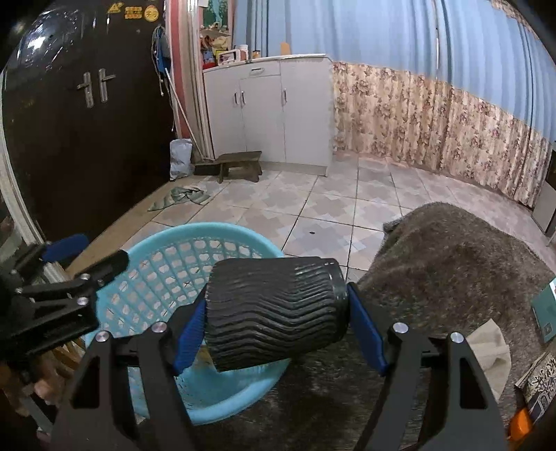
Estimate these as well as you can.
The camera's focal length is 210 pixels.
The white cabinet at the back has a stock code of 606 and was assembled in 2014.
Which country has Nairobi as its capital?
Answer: Kenya
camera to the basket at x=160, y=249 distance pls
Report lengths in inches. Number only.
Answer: 10.8
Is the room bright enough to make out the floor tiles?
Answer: Yes, the room is well lit and the lines between the floor tiles are easy to see.
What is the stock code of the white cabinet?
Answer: 606
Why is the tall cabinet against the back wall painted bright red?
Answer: It isn't red; the cabinet at the back is white or pale grey.
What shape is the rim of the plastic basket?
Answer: The basket's rim is round.
